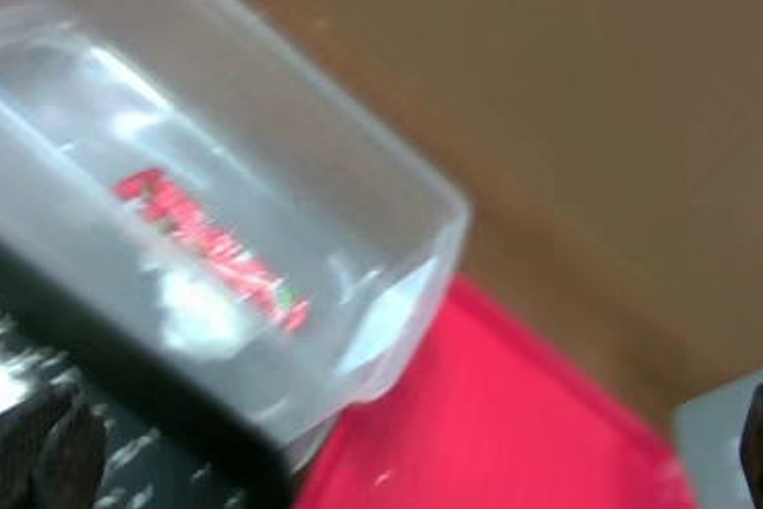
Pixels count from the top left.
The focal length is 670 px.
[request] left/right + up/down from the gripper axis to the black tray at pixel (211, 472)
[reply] 106 millimeters to the left, 207 millimeters down
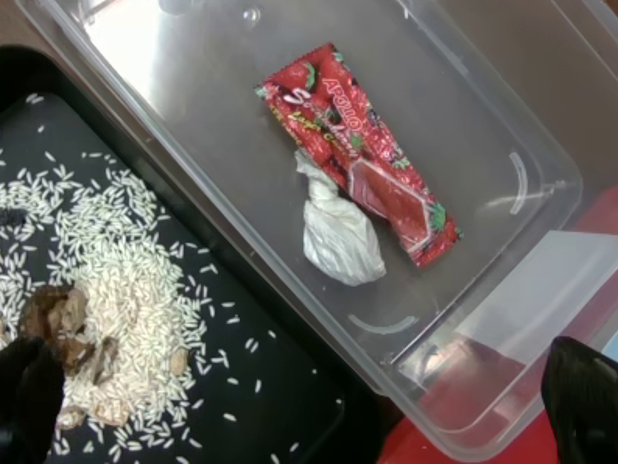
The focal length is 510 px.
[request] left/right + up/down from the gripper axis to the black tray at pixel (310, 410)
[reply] 4 millimeters to the right, 160 millimeters down
